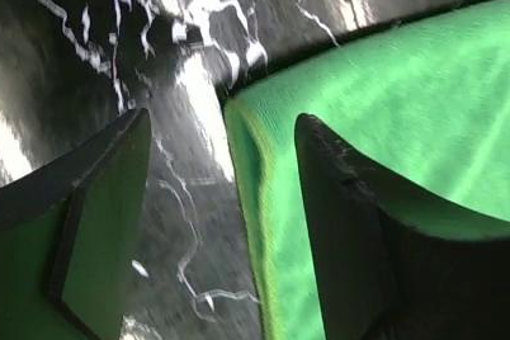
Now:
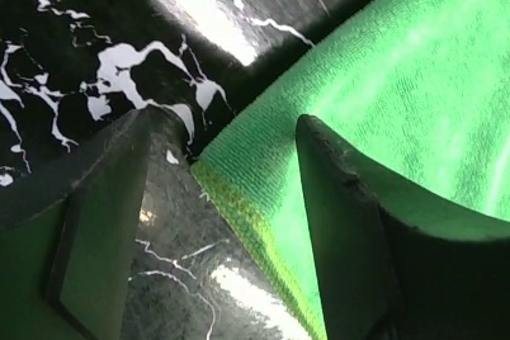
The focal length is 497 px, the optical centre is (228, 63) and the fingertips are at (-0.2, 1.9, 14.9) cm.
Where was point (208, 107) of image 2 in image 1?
[252, 64]
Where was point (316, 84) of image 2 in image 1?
[338, 70]
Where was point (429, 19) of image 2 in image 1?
[427, 55]
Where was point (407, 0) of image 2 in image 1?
[416, 35]
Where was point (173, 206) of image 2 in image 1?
[200, 133]
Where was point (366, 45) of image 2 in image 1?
[380, 55]
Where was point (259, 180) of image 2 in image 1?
[275, 126]
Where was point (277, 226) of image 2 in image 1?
[277, 171]
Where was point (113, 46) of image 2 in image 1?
out of view
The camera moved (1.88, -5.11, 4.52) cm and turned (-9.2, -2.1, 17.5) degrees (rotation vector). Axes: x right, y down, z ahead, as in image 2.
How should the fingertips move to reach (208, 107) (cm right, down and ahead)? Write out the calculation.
In image 1: (252, 64)
Lens distortion: small
Corrected for the turn = (252, 64) rotated by (9.2, 2.1, -17.5) degrees = (257, -26)
Shift in y = -26 - 107 = -133 px
Pixels from centre = -26 - 63 = -89 px
Depth = (focal length × move down - pixels from centre × move ahead) / shift = (497 × (-5.11) - (-89) × 4.52) / (-133) = (-2539.67 - (-402.28)) / (-133) = -2137.39 / (-133) = 16.1 cm
Right of the camera = (x - centre x) × depth / focal length = (208 - 228) × 16.1 / 497 = -0.6 cm
Down from the camera = (y - centre y) × depth / focal length = (107 - 63) × 16.1 / 497 = 1.4 cm
From the fingertips = (right, down, depth) - fingertips = (-0.6, 1.4, 16.1) - (-0.2, 1.9, 14.9) = (-0.4, -0.5, 1.2) cm
Between the fingers? maybe
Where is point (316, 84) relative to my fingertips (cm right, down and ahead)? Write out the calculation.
In image 1: (338, 70)
Lens distortion: small
Corrected for the turn = (338, 70) rotated by (9.2, 2.1, -17.5) degrees = (344, -47)
Shift in y = -47 - 84 = -131 px
Pixels from centre = -47 - 63 = -110 px
Depth = (focal length × move down - pixels from centre × move ahead) / shift = (497 × (-5.11) - (-110) × 4.52) / (-131) = (-2539.67 - (-497.2)) / (-131) = -2042.47 / (-131) = 15.6 cm
Right of the camera = (x - centre x) × depth / focal length = (316 - 228) × 15.6 / 497 = 2.8 cm
Down from the camera = (y - centre y) × depth / focal length = (84 - 63) × 15.6 / 497 = 0.7 cm
From the fingertips = (right, down, depth) - fingertips = (2.8, 0.7, 15.6) - (-0.2, 1.9, 14.9) = (3.0, -1.2, 0.7) cm
Between the fingers? maybe
